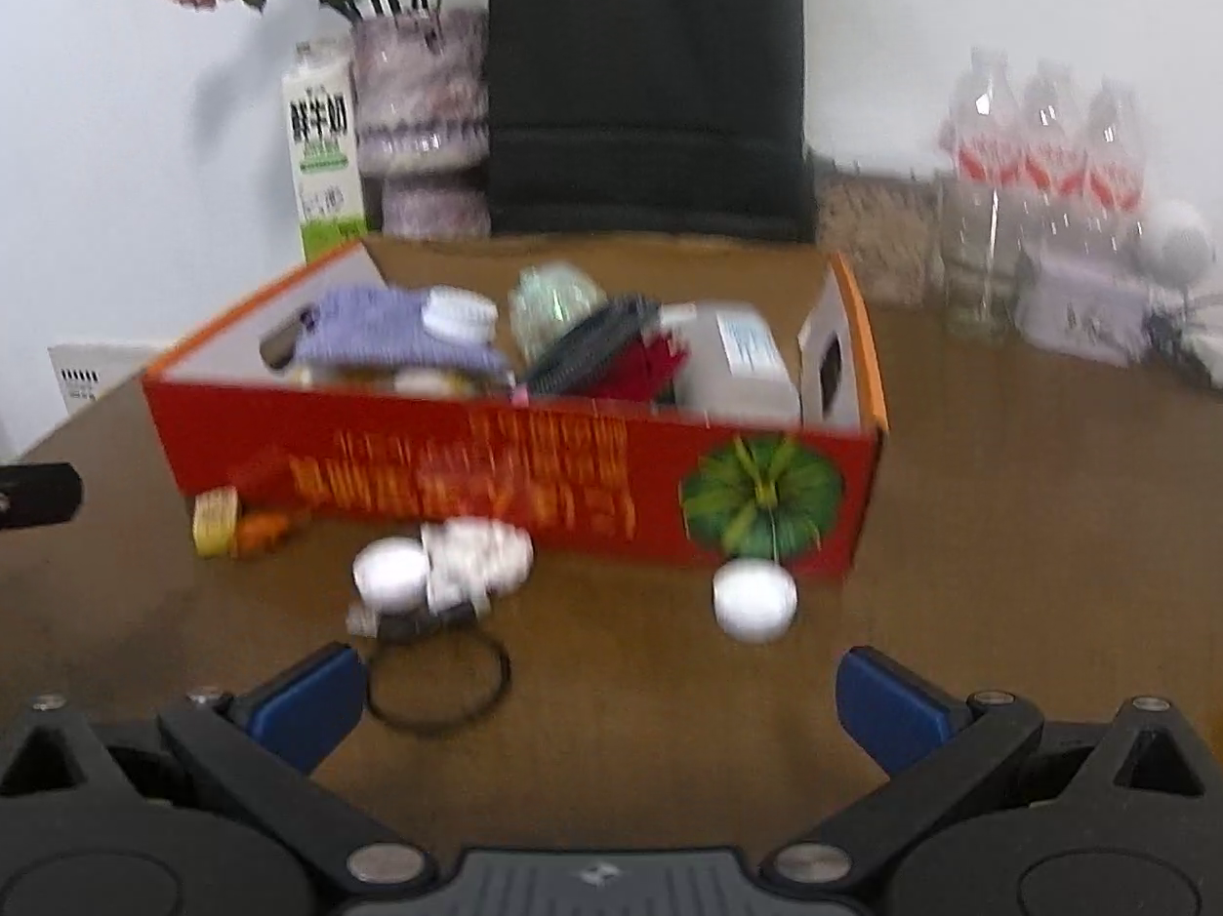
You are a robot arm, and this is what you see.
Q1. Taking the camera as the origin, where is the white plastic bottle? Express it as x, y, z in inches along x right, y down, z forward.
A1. (2.3, -1.9, 11.5)

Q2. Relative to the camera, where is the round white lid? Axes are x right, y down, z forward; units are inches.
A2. (2.2, 1.7, 10.1)

